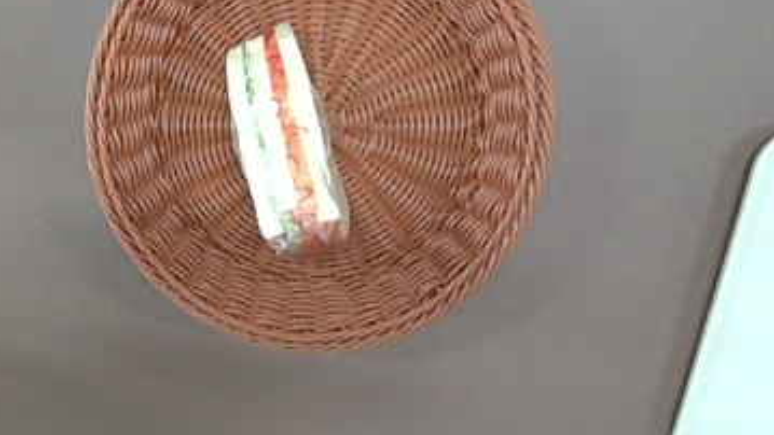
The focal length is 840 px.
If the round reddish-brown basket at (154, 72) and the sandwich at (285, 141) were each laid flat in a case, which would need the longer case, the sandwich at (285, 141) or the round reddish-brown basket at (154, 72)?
The round reddish-brown basket.
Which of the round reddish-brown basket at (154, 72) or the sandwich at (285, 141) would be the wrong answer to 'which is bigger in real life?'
The sandwich.
